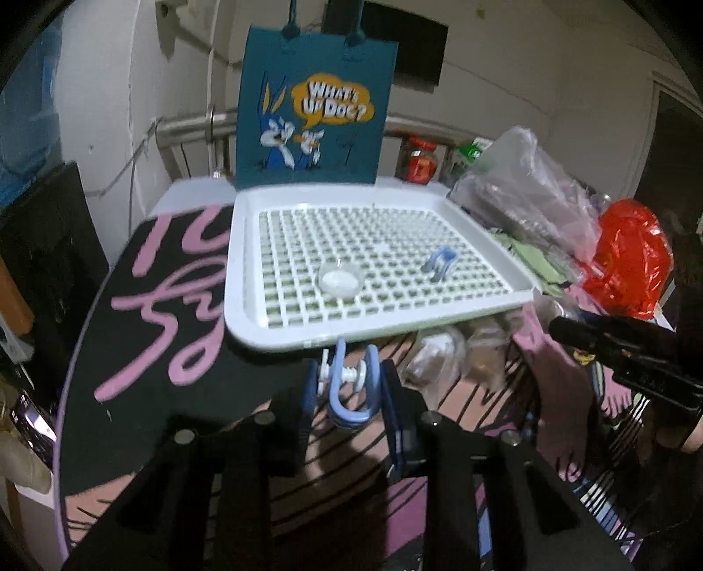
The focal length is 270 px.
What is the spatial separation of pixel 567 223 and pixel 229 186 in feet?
2.038

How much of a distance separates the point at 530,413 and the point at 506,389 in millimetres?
32

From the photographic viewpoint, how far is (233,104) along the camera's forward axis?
109.5cm

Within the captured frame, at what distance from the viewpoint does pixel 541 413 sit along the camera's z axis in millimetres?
172

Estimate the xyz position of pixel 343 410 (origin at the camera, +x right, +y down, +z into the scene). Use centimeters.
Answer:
(-0.2, 4.5, 10.0)

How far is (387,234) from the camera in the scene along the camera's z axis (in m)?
0.325

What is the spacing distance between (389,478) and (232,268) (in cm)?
19.0

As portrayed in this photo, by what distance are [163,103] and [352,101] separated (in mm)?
383

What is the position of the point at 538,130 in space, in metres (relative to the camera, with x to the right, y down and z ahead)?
(1.715, -1.501, 1.619)

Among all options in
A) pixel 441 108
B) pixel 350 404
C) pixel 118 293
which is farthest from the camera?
pixel 441 108

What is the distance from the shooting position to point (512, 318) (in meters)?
0.232

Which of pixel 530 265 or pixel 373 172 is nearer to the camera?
pixel 530 265

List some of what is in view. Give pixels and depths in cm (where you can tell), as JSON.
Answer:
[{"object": "white grid tray", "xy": [281, 343], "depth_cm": 15.9}, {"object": "white screw", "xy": [360, 374], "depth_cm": 11.3}, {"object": "small clear round dish", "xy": [341, 279]}, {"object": "blue clip", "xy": [442, 264], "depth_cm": 26.5}, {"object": "teal cartoon tote bag", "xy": [312, 110], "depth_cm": 37.2}, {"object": "red bag", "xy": [633, 259]}]

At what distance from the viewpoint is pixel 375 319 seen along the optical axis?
0.593 feet

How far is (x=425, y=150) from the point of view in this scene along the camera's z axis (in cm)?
50.1

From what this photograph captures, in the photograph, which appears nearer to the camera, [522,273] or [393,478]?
[393,478]

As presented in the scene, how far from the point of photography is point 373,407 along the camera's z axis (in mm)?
102

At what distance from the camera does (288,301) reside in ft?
0.711
